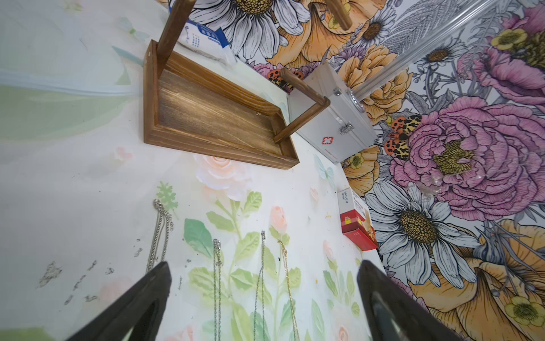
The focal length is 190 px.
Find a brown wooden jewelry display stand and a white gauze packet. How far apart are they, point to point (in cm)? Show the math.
Brown wooden jewelry display stand: at (203, 115), depth ≈ 33.5 cm
White gauze packet: at (209, 43), depth ≈ 40.1 cm
Difference in the image plane ≈ 15.8 cm
Depth difference = 40.1 − 33.5 = 6.6 cm
Total distance = √(difference in the image plane² + depth difference²) = √(15.8² + 6.6²) = 17.1 cm
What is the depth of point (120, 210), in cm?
19.5
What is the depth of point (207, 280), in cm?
22.4
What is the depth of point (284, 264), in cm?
32.0
